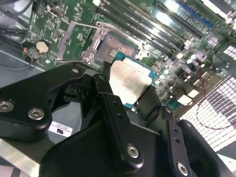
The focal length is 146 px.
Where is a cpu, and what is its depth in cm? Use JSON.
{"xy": [130, 82], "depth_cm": 14.4}
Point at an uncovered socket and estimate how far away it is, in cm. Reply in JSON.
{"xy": [118, 45], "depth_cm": 24.0}
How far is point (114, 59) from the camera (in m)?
0.134
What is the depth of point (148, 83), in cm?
14.4
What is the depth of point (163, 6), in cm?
20.4
